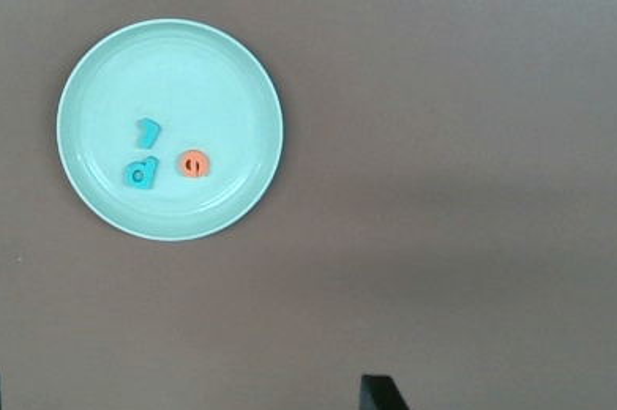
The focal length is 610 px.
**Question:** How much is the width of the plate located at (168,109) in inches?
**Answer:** 7.8 inches

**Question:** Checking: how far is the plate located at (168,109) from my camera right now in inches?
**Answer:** 21.7 inches

